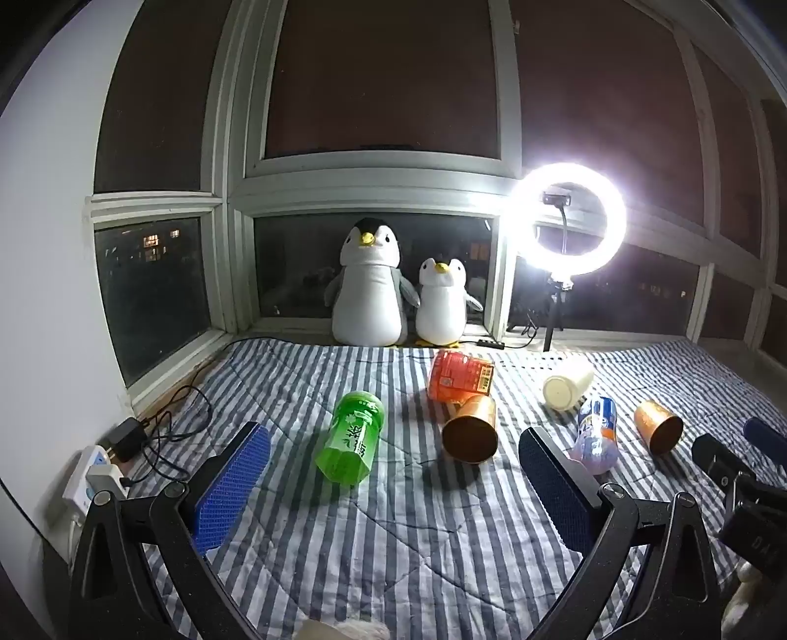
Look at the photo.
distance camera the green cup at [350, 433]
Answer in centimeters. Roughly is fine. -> About 35 centimeters.
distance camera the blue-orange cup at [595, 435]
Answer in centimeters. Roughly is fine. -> About 33 centimeters.
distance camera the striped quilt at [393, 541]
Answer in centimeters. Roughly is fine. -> About 26 centimeters.
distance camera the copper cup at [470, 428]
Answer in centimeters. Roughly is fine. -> About 40 centimeters.
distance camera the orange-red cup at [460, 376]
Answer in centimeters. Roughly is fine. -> About 47 centimeters.
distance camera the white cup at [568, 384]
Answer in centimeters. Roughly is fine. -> About 46 centimeters.
